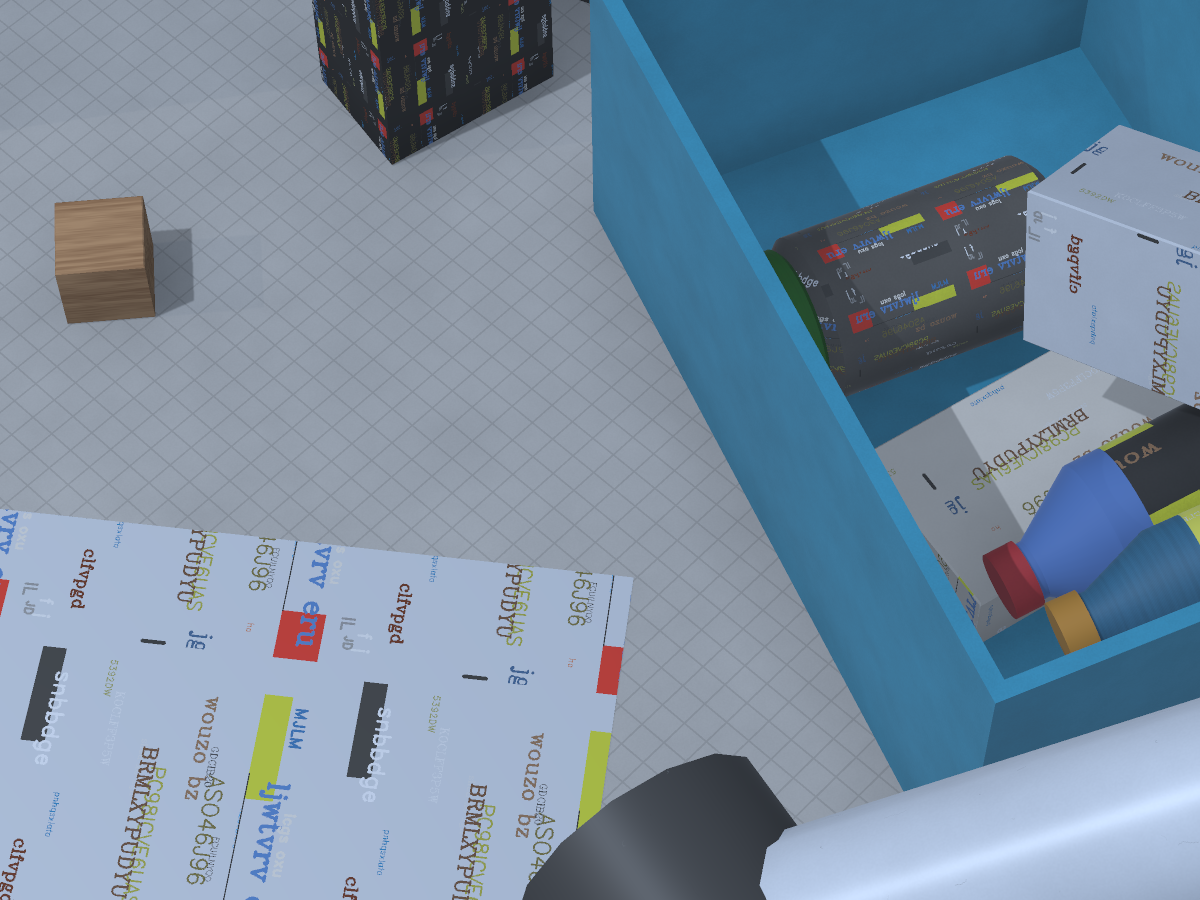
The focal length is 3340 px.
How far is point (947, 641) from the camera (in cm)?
127.0
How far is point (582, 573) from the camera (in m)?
1.47
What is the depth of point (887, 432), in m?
1.50
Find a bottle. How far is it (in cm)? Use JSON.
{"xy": [1100, 510], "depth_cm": 136.3}
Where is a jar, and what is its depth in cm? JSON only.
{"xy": [913, 274], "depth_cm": 145.7}
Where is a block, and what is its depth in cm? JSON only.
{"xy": [104, 259], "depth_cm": 150.7}
